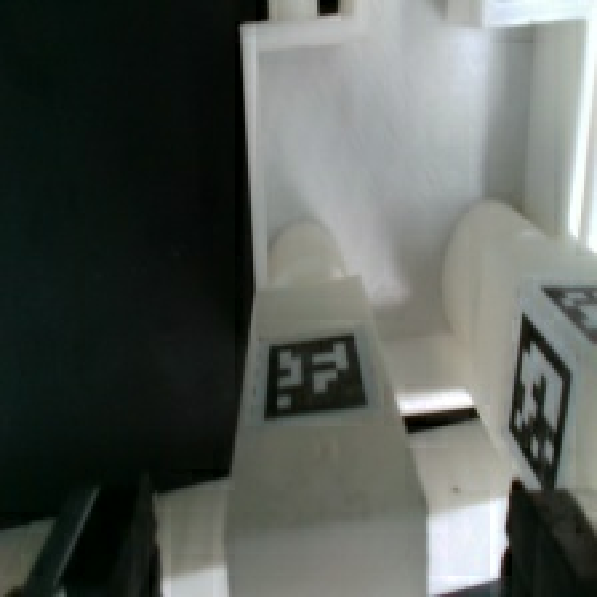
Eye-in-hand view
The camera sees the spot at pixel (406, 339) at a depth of 16 cm.
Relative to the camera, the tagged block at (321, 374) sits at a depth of 9 cm.
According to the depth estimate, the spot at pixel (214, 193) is 15 cm from the camera.
